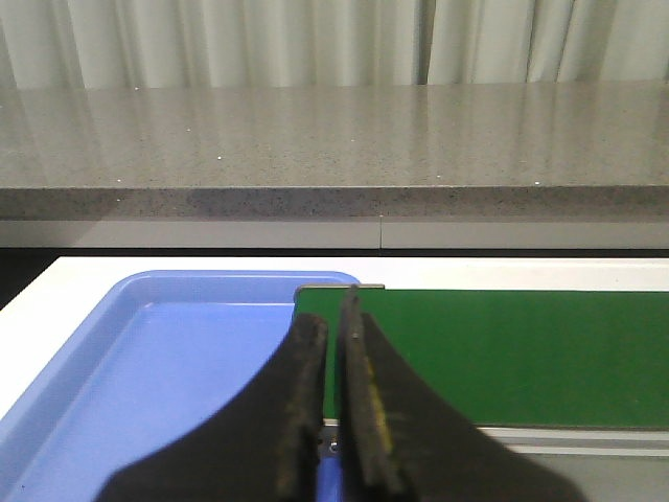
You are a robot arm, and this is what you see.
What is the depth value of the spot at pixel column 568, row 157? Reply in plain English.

Along the camera's viewing axis, the spot at pixel column 568, row 157 is 67.3 centimetres out.

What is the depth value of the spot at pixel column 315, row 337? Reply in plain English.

Along the camera's viewing axis, the spot at pixel column 315, row 337 is 10.3 centimetres out.

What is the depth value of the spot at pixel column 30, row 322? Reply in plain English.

Along the camera's viewing axis, the spot at pixel column 30, row 322 is 52.8 centimetres out.

